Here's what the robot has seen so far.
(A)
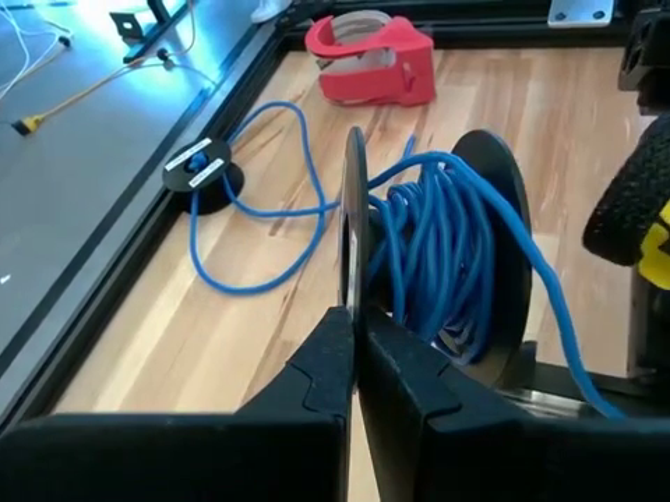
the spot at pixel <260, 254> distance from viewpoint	0.372 metres
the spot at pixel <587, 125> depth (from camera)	0.382 metres
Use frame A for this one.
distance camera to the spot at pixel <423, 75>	0.415 metres
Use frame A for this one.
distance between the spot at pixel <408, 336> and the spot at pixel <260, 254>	0.295 metres
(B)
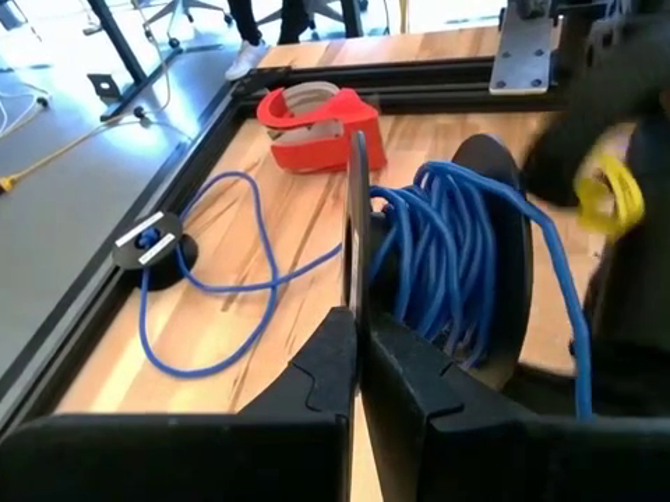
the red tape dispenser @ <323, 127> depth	0.415 metres
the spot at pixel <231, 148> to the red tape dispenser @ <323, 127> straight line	0.155 metres
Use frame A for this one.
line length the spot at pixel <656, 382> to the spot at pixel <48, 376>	0.363 metres
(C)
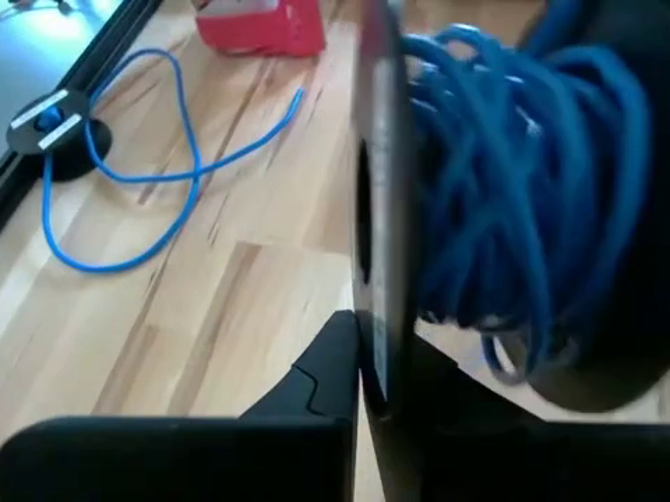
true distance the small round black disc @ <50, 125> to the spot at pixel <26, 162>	0.036 metres
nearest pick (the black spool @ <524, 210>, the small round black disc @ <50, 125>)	the black spool
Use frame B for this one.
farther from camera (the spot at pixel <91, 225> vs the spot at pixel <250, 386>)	the spot at pixel <91, 225>
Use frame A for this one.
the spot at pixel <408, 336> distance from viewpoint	0.087 metres
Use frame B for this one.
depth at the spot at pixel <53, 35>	3.659 metres
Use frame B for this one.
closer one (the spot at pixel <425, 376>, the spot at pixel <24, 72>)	the spot at pixel <425, 376>
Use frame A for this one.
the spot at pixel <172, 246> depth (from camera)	0.398 metres
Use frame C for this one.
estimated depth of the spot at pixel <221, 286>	0.286 metres
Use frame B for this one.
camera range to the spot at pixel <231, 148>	0.524 metres
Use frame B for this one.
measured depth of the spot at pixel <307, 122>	0.415 metres
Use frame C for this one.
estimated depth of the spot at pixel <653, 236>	0.072 metres
